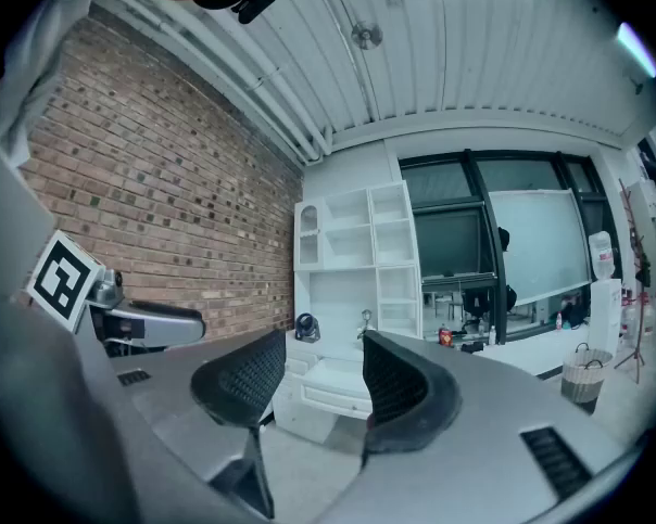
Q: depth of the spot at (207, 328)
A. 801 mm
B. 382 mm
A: A
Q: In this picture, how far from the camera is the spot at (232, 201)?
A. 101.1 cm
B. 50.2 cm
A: A
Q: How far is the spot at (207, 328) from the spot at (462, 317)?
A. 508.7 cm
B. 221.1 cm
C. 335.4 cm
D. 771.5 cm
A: B
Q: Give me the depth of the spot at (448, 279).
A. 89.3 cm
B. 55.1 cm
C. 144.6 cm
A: C
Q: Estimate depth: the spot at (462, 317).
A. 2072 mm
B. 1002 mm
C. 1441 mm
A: C
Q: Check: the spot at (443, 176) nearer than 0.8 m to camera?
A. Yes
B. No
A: B
